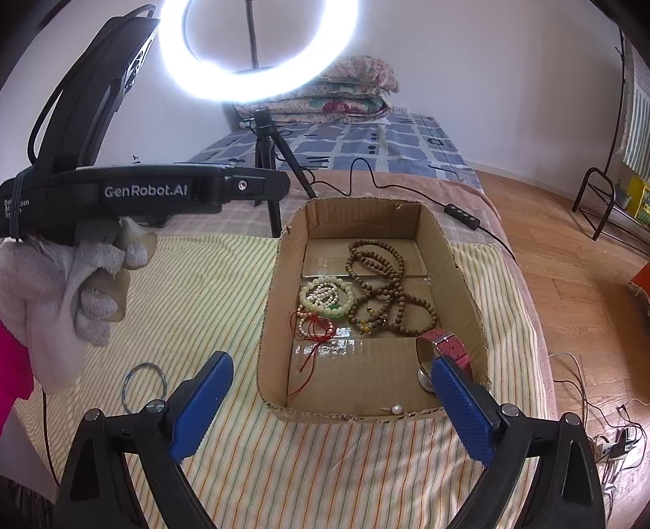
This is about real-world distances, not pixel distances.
(1) How far from the spot at pixel column 331, row 155 is the spot at pixel column 366, row 410?
Solution: 0.669 m
(2) i need the depth for the spot at pixel column 162, row 374
Solution: 0.224 m
(3) Which is nearest the camera out of the spot at pixel column 507, row 244 and the spot at pixel column 336, row 123?
Solution: the spot at pixel column 507, row 244
(4) delta depth the spot at pixel column 331, row 155 vs the spot at pixel column 441, row 477?
Solution: 0.553 m
